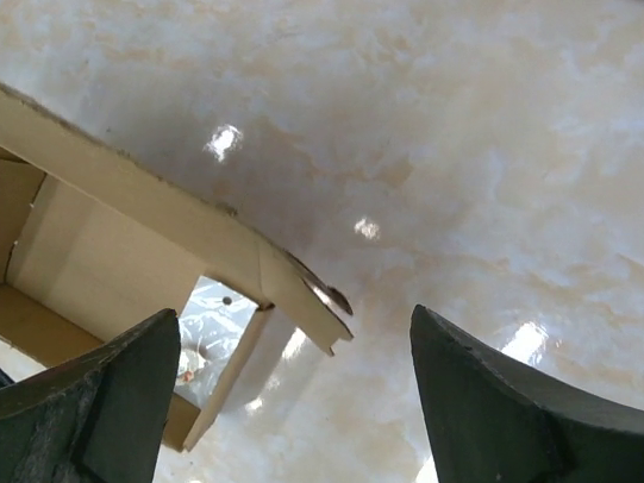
The camera is separated from the spot at pixel (216,353) by 293 millimeters.
In terms of distance to the camera, between the spot at pixel (98,475) and the spot at pixel (505,218) the larger belongs to the spot at pixel (505,218).
Of the spot at pixel (501,375) and the spot at pixel (468,32), the one in front from the camera's view is the spot at pixel (501,375).
From the lens, the spot at pixel (458,181) is about 267 millimeters away.
The spot at pixel (458,181) lies at a distance from the spot at pixel (468,32) of about 85 millimeters.
The direct distance between the spot at pixel (322,477) and the spot at pixel (98,475) works out to 221 millimeters.
Judging by eye, the spot at pixel (322,477) is 279 millimeters from the camera.
